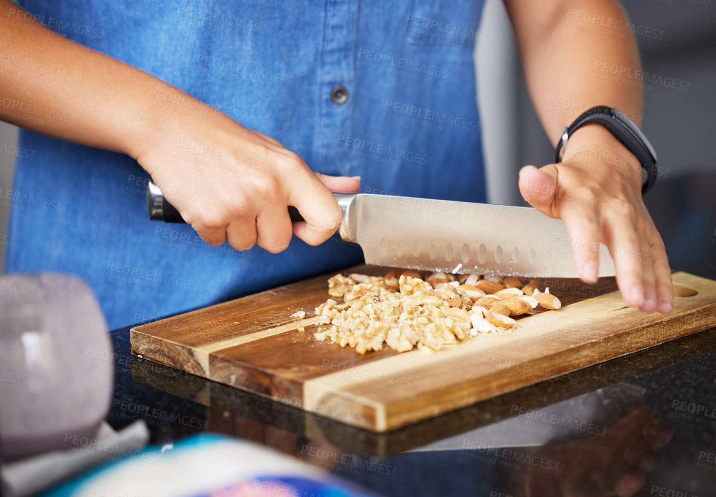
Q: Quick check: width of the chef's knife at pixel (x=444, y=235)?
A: 0.04 m.
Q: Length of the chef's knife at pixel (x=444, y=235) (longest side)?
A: 0.30 m.
